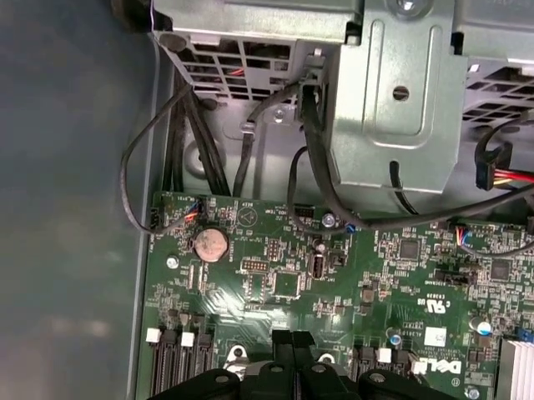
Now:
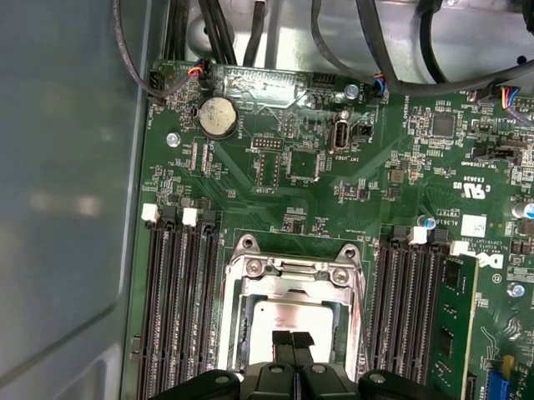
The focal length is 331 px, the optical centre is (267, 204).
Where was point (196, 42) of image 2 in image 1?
[191, 166]
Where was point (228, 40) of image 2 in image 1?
[220, 169]
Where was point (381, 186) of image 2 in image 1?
[354, 302]
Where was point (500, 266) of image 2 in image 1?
[458, 371]
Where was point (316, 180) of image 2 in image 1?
[297, 298]
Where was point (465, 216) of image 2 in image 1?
[427, 328]
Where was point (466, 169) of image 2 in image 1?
[429, 287]
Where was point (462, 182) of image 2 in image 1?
[425, 299]
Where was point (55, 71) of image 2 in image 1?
[76, 270]
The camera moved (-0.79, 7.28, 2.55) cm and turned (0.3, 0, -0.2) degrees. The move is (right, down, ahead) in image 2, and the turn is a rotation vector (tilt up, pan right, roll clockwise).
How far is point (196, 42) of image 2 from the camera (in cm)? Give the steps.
Same point in image 1: (191, 166)
Lens distortion: small
With the camera's turn undone = (191, 166) rotated by (-0.3, 0, 0.2) degrees = (191, 167)
Disparity in y = 167 − 42 = 125 px
Pixels from centre = 167 − 204 = -37 px
Depth = (focal length × move down − pixels from centre × move ahead) / disparity = (331 × 7.28 − (-37) × 2.55) / 125 = (2409.68 − (-94.35)) / 125 = 2504.03 / 125 = 20.0 cm
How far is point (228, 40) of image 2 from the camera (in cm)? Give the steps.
Same point in image 1: (220, 169)
Lens distortion: small
With the camera's turn undone = (220, 169) rotated by (-0.3, 0, 0.2) degrees = (220, 171)
Disparity in y = 171 − 40 = 131 px
Pixels from centre = 171 − 204 = -33 px
Depth = (focal length × move down − pixels from centre × move ahead) / disparity = (331 × 7.28 − (-33) × 2.55) / 131 = (2409.68 − (-84.15)) / 131 = 2493.83 / 131 = 19.0 cm
